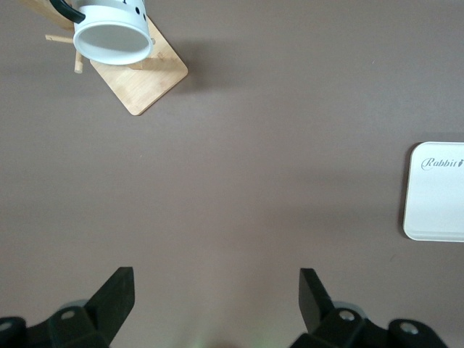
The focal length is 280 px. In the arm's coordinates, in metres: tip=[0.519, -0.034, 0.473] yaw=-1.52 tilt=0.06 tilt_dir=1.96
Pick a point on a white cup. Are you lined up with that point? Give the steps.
White cup: pixel (112, 34)
Where the gripper would land: (241, 181)
Gap right in the image ≈ -0.149 m
Gap up in the image ≈ 0.222 m
Image right, in the arm's axes = (cos(yaw), sin(yaw)) = (cos(-1.52), sin(-1.52)) = (0.051, -0.999)
Image up, in the arm's axes = (-sin(yaw), cos(yaw)) = (0.999, 0.051)
Move = gap right * image right + gap up * image up = -0.149 * (0.051, -0.999) + 0.222 * (0.999, 0.051) = (0.214, 0.160) m
Target = tip + move = (0.519, -0.034) + (0.214, 0.160) = (0.733, 0.126) m
Distance to move = sqrt(0.214^2 + 0.160^2) = 0.267 m
Lined up (within 0.02 m)? 0.267 >= 0.02, so no
